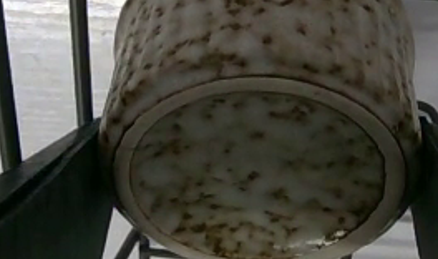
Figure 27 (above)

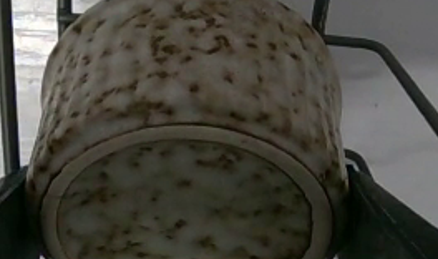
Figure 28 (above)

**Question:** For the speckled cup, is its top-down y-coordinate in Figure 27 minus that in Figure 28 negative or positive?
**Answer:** negative

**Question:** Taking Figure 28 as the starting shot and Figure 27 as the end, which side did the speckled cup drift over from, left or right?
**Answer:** left

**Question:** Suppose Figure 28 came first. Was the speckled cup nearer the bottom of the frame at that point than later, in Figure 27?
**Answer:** yes

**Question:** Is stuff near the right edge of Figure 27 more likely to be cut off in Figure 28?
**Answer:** no

